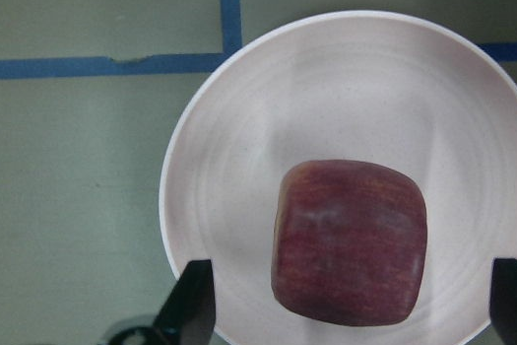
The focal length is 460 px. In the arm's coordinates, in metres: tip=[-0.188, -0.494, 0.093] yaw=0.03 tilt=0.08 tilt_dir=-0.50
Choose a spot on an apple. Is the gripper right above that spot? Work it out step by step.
Apple: at (351, 240)
Going straight down, the gripper lands at: (344, 245)
Gap right in the picture ~ 0.002 m
Gap up in the picture ~ 0.002 m
Picture right, in the arm's axes = (cos(yaw), sin(yaw)) = (cos(0.03), sin(0.03)) = (1.000, 0.030)
Picture up, in the arm's axes = (-sin(yaw), cos(yaw)) = (-0.030, 1.000)
Move = gap right * picture right + gap up * picture up = 0.002 * (1.000, 0.030) + 0.002 * (-0.030, 1.000) = (0.002, 0.002) m
Goal = tip + move = (-0.188, -0.494) + (0.002, 0.002) = (-0.186, -0.492) m
Length of the move = sqrt(0.002**2 + 0.002**2) = 0.003 m
Lined up (within 0.02 m)? 0.003 < 0.02, so yes
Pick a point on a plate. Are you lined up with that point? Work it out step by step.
Plate: at (385, 88)
Going straight down, the gripper lands at: (344, 245)
Gap right in the picture ~ 0.029 m
Gap up in the picture ~ 0.053 m
Picture right, in the arm's axes = (cos(yaw), sin(yaw)) = (cos(0.03), sin(0.03)) = (1.000, 0.030)
Picture up, in the arm's axes = (-sin(yaw), cos(yaw)) = (-0.030, 1.000)
Move = gap right * picture right + gap up * picture up = 0.029 * (1.000, 0.030) + 0.053 * (-0.030, 1.000) = (0.027, 0.054) m
Goal = tip + move = (-0.188, -0.494) + (0.027, 0.054) = (-0.161, -0.440) m
Length of the move = sqrt(0.027**2 + 0.054**2) = 0.060 m
Lined up (within 0.02 m)? 0.060 >= 0.02, so no
